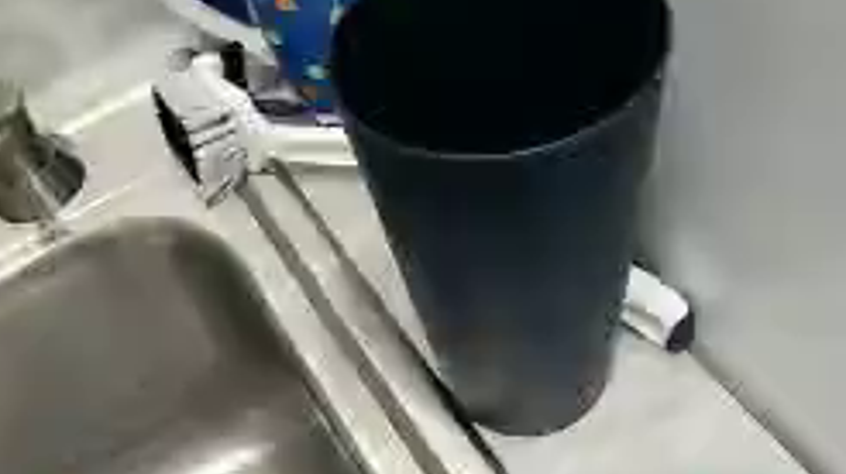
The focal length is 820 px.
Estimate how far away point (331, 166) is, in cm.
42.7
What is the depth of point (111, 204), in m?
0.447
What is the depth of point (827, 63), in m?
0.203
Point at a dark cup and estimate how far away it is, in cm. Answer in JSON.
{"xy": [500, 66], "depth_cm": 25.6}
